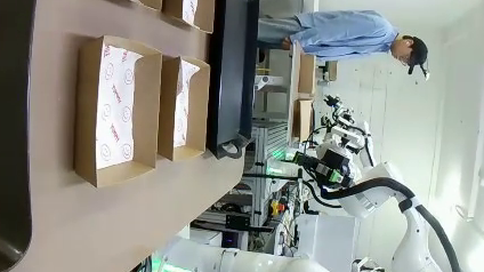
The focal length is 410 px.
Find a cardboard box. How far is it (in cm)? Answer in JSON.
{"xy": [146, 84], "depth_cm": 48.0}
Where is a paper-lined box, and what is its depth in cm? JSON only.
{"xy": [119, 71], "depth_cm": 43.9}
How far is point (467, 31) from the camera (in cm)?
406.5
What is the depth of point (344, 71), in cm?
484.3
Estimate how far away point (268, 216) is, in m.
2.80
